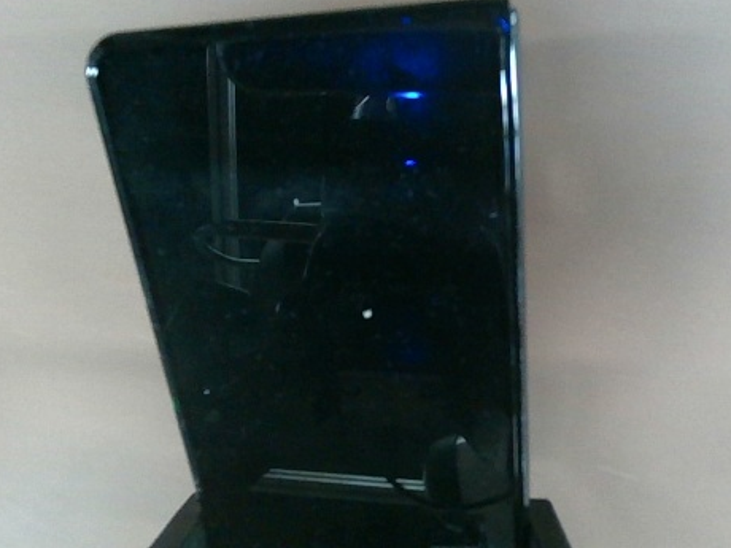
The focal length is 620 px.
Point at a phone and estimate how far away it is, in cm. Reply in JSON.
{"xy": [315, 167], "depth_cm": 10.4}
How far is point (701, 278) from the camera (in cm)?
16.4
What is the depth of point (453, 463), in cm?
12.6
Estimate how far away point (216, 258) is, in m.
0.113
